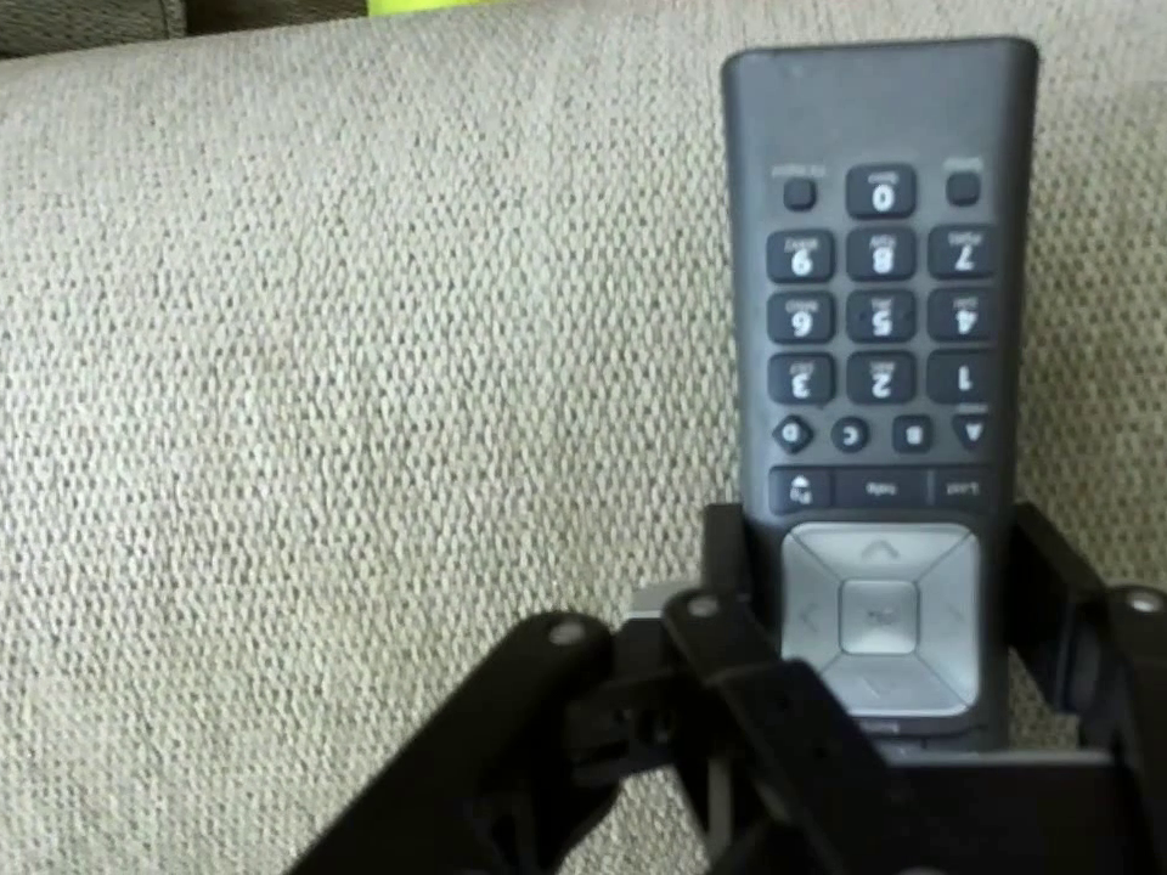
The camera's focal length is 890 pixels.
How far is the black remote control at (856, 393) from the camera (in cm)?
14.5
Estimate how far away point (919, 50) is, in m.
0.14
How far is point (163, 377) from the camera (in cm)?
18.5
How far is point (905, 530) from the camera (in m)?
0.15
